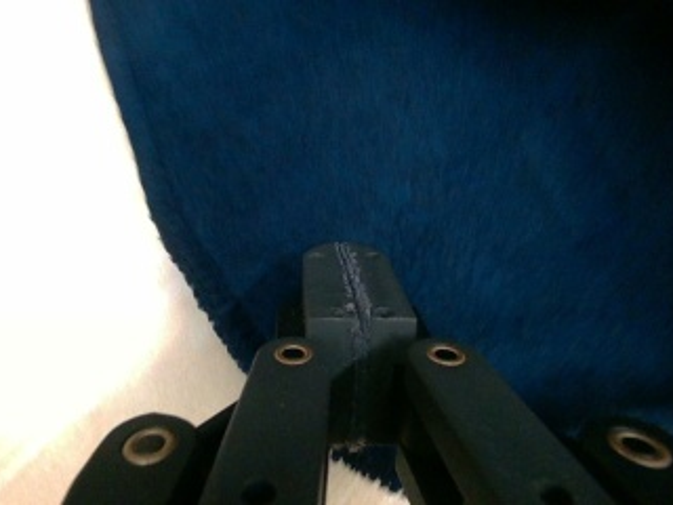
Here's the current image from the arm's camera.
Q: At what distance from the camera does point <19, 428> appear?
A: 4.5 in
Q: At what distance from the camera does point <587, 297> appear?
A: 4.7 in
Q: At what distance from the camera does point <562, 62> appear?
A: 5.4 in
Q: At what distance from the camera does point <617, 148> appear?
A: 5.2 in
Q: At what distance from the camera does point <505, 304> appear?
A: 4.6 in
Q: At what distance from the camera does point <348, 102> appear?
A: 5.1 in
